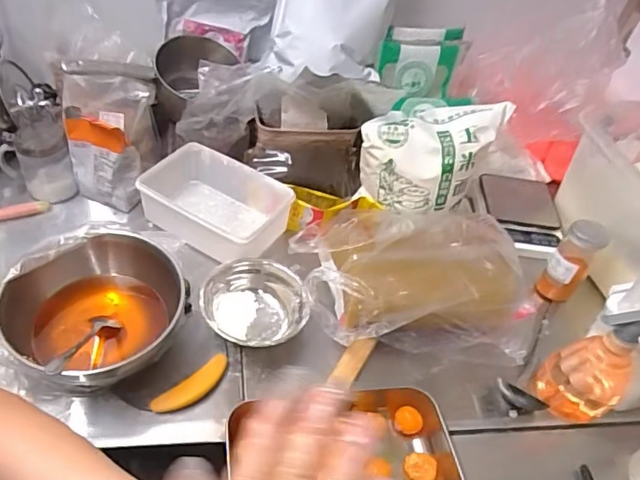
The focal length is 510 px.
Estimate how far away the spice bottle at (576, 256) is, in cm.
74.4
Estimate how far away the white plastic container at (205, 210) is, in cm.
80.4
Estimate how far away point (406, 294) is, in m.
0.68
